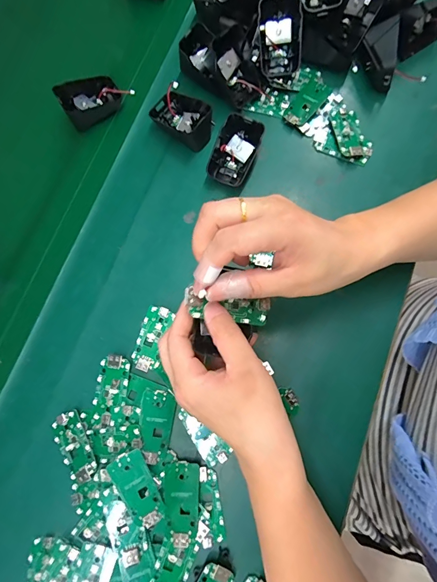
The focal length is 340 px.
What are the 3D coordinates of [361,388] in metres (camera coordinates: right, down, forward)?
(0.137, 0.093, 0.324)

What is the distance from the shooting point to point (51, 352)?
1.146ft

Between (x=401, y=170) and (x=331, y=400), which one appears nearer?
(x=331, y=400)

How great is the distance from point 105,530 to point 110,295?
8.47 inches

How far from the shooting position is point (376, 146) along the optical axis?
0.380 m

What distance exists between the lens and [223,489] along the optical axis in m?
0.311

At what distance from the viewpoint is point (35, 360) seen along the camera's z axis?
1.139 ft

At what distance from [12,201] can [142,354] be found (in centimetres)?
166.6

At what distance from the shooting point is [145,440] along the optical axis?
1.018 feet

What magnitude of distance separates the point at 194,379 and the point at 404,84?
0.408 metres

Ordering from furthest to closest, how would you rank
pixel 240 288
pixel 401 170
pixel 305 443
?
1. pixel 401 170
2. pixel 305 443
3. pixel 240 288

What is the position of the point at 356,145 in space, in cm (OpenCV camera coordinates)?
(15.4, -16.2, 37.6)

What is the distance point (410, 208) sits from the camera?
0.267m

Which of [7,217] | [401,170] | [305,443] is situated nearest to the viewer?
[305,443]

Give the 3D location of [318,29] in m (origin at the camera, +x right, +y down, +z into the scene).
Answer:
(0.108, -0.283, 0.365)

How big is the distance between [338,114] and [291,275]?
0.267m

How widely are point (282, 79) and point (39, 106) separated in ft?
6.284

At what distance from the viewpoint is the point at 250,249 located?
0.675 ft

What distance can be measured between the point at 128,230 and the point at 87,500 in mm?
267

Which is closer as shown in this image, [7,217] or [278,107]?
[278,107]

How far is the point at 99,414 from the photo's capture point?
0.325m

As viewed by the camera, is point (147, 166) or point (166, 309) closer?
point (166, 309)

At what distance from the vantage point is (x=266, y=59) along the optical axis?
0.377 meters
